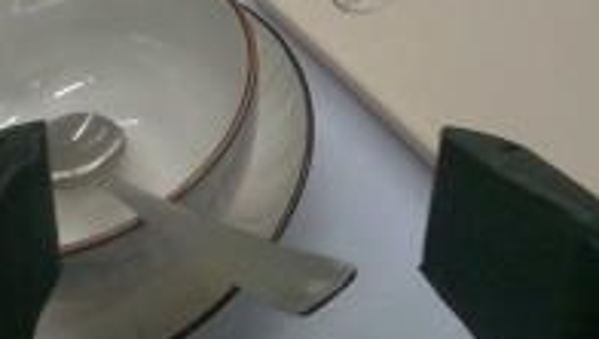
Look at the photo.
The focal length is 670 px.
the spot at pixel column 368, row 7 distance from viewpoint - 29.9 cm
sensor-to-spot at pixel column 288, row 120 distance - 22.4 cm
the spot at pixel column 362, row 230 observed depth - 23.1 cm
